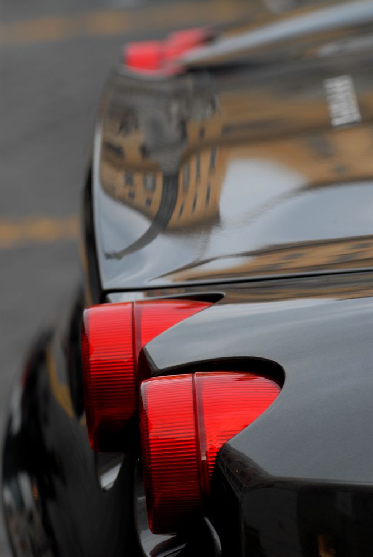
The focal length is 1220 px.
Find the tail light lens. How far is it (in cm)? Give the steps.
Position in the image: (192, 435)
Opposite edges: (149, 523), (228, 373)
Apparent size = √((228 − 149)² + (523 − 373)²) = 170 px
Real size ≈ 16.3 cm
Depth = focal length × real size / apparent size = 1220 × 16.3 / 170 = 117.0 cm
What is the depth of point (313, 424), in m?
1.127
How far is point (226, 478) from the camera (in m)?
1.143
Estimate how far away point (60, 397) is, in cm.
148.2
